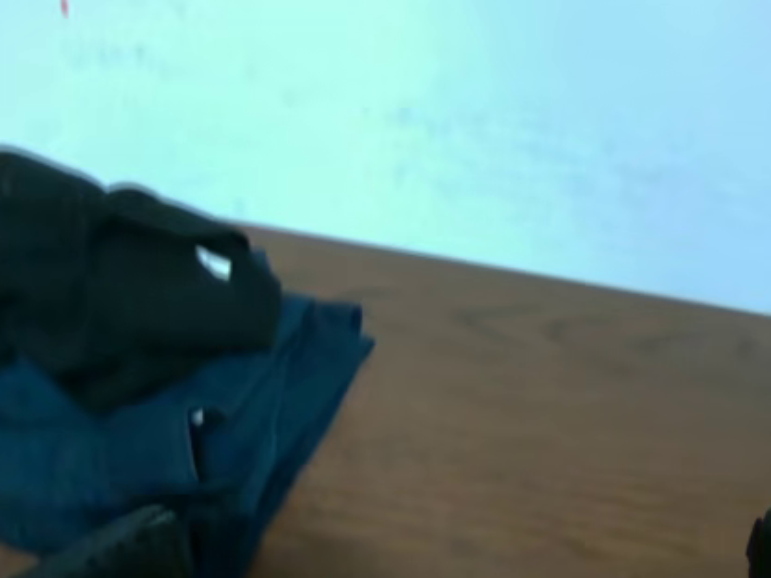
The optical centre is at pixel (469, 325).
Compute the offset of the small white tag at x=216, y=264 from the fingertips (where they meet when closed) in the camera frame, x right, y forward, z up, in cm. (-16.4, 29.7, 7.2)
